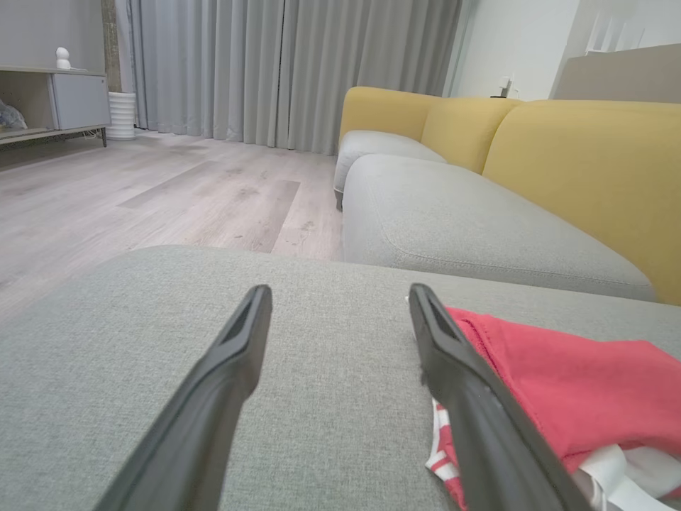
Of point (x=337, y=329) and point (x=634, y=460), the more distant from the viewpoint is point (x=337, y=329).
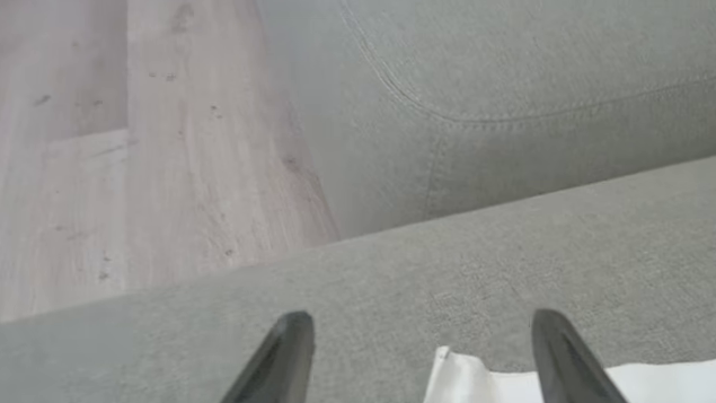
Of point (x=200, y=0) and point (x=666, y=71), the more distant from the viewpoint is point (x=200, y=0).
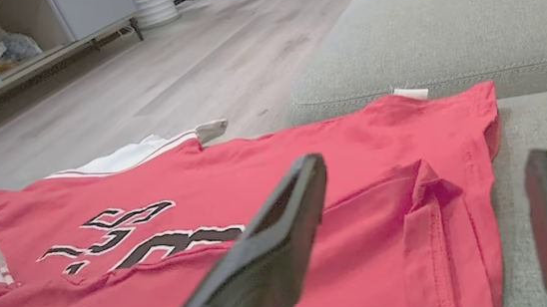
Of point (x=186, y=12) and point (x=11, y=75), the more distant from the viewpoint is point (x=186, y=12).
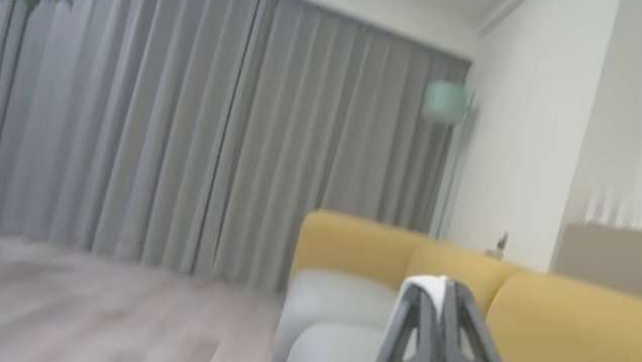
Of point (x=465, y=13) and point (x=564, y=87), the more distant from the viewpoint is point (x=465, y=13).
